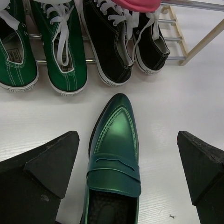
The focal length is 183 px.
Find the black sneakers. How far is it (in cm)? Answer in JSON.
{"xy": [110, 42], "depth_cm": 34.0}
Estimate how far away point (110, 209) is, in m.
0.305
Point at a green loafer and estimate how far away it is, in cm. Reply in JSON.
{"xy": [114, 154], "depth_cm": 29.7}
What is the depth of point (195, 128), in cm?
45.3
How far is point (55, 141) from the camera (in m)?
0.117
